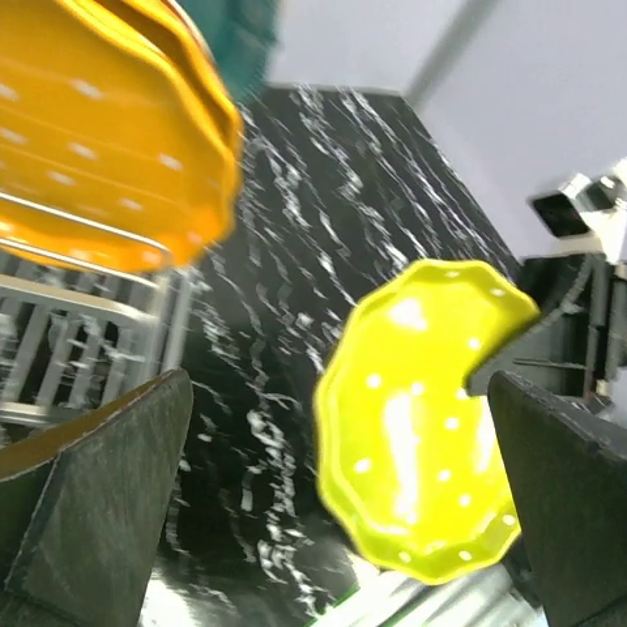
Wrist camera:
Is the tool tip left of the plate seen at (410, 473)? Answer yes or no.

Yes

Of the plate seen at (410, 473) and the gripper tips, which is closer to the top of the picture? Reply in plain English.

The gripper tips are nearer the top of the picture than the plate seen at (410, 473).

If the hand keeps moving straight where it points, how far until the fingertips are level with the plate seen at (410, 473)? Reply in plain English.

1.8 inches or so.

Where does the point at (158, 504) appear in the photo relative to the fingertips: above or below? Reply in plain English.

The point at (158, 504) appears below the fingertips in the photo.

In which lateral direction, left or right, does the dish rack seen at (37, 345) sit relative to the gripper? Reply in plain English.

For the dish rack, it's left.

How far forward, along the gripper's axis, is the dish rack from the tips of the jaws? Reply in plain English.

It's 7.8 inches.

